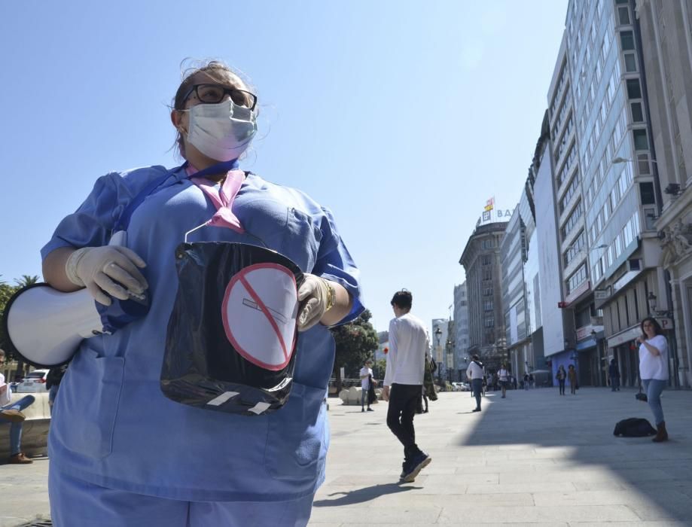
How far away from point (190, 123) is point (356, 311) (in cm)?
70

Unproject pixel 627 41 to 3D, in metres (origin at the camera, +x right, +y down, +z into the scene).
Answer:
(15.65, -12.32, 36.44)

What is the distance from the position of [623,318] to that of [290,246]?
45.8 metres

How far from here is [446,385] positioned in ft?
227

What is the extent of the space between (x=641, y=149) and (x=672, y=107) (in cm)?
442

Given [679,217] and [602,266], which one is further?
[602,266]

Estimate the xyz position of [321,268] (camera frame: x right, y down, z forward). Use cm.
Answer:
(-7, 1, 176)

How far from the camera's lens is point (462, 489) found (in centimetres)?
576

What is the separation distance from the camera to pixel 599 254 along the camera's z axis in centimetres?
4588

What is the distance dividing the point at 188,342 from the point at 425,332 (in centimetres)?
591

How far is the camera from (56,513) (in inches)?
54.3

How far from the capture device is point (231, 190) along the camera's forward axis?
154cm

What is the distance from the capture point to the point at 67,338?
145 cm

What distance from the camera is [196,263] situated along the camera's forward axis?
1.25 meters

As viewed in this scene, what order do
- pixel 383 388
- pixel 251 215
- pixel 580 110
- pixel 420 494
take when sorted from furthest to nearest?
pixel 580 110
pixel 383 388
pixel 420 494
pixel 251 215

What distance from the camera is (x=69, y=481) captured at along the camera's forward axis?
137 centimetres

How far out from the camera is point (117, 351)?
1.40 meters

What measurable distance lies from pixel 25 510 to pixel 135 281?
15.8 feet

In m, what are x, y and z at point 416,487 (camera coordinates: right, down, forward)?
(0.65, 2.07, 6.07)

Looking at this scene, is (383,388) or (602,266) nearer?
(383,388)

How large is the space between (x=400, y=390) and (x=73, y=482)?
18.1 feet

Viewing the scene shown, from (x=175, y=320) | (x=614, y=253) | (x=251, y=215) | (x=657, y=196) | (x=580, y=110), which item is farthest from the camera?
(x=580, y=110)

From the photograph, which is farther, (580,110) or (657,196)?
(580,110)
